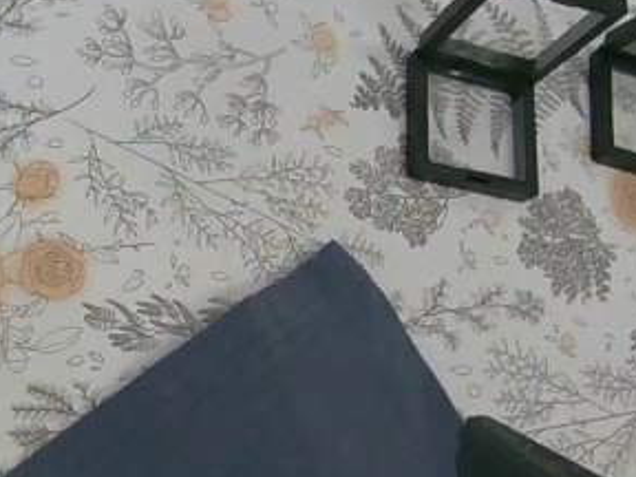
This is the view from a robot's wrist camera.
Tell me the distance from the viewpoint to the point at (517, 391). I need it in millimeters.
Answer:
It's about 420 mm away.
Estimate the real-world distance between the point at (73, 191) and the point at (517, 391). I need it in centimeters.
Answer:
About 23 cm.
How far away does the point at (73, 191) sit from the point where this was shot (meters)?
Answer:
Estimated at 0.36 m.
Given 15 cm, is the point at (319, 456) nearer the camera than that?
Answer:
No
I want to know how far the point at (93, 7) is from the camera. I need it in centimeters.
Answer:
The point at (93, 7) sits about 40 cm away.
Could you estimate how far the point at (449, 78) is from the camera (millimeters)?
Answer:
The point at (449, 78) sits about 471 mm away.
